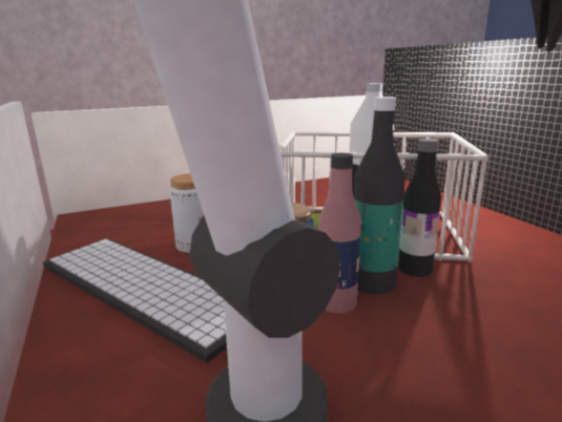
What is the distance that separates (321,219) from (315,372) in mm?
212

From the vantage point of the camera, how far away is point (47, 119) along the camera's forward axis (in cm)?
94.9

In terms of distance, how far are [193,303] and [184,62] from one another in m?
0.424

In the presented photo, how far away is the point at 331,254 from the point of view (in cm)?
33.3

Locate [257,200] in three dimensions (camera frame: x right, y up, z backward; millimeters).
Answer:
(-17, 7, -292)

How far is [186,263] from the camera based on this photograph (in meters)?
0.751

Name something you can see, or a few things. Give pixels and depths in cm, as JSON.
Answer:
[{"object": "bottle", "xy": [343, 231], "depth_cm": 54.8}, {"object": "keyboard", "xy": [149, 294], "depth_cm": 61.7}]

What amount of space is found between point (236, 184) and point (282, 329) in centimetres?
12.5

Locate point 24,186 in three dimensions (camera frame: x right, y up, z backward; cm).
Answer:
(-52.4, 5.0, -81.5)

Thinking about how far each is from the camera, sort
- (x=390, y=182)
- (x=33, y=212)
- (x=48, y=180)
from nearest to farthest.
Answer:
(x=390, y=182) < (x=33, y=212) < (x=48, y=180)

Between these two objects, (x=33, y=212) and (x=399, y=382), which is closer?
(x=399, y=382)

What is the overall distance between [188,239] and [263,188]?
0.511 meters

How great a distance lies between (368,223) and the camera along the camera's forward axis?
0.602 meters

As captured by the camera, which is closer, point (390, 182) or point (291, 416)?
point (291, 416)

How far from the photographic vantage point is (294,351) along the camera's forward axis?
1.186ft

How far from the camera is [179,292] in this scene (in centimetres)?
62.1

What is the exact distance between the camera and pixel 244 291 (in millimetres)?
295

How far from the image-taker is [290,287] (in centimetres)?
31.4
